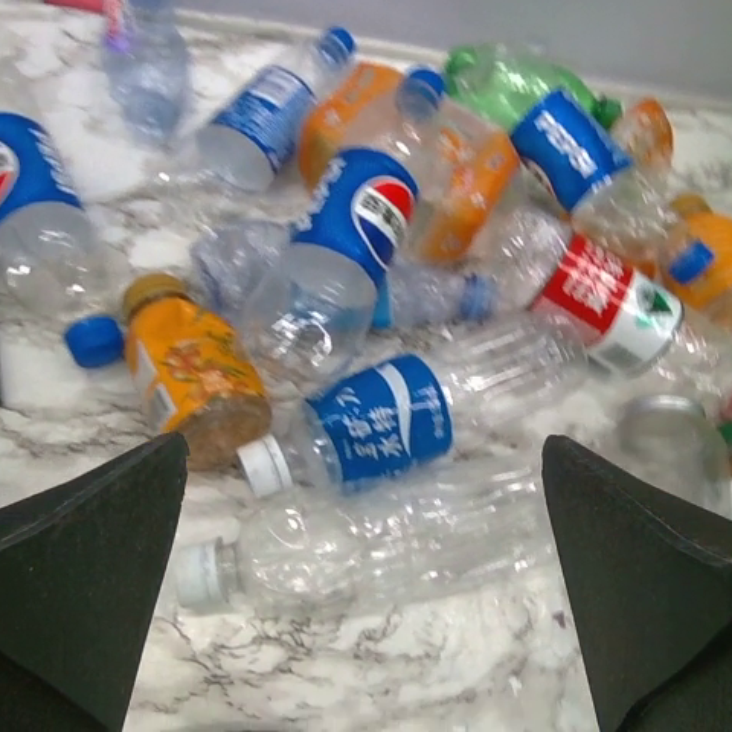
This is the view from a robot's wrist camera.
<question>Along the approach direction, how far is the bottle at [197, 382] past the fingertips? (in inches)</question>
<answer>Approximately 4.3 inches.</answer>
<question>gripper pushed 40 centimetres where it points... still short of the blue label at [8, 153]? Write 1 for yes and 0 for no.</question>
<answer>0</answer>
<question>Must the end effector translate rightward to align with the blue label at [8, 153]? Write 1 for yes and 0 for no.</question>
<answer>0</answer>
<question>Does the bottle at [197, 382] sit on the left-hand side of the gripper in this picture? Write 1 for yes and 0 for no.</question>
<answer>1</answer>
